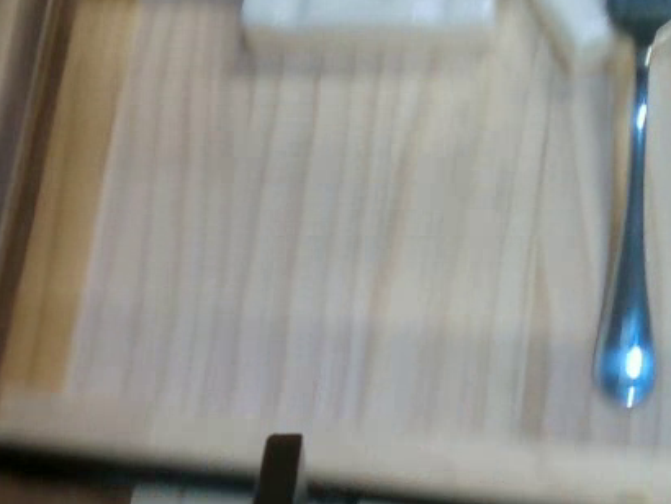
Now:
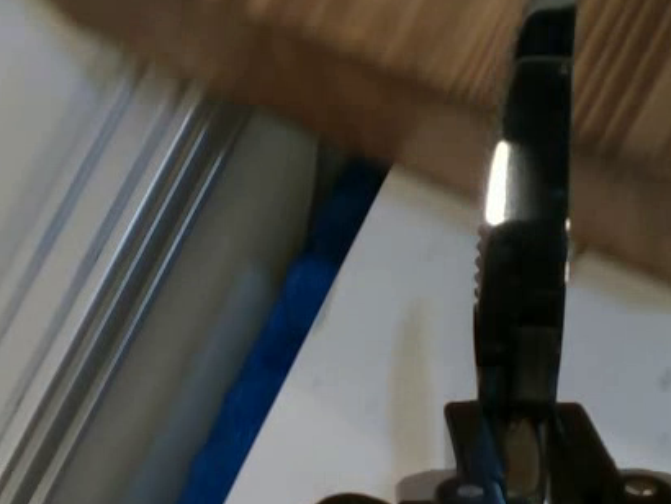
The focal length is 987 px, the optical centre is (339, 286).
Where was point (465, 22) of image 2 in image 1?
out of view
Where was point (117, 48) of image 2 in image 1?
out of view
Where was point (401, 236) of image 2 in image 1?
out of view
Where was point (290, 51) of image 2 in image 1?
out of view
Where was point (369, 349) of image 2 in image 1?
out of view
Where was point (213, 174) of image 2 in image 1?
out of view
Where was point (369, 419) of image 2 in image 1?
out of view
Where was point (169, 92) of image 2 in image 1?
out of view
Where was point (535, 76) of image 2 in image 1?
out of view
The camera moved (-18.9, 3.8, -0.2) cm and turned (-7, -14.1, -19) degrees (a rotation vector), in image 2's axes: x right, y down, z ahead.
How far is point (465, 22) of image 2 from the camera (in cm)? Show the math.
Match in image 1: out of view, so can't triangulate
Estimated depth ≈ 35.1 cm
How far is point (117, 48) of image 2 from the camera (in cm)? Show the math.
Match in image 1: out of view, so can't triangulate
Estimated depth ≈ 58.0 cm
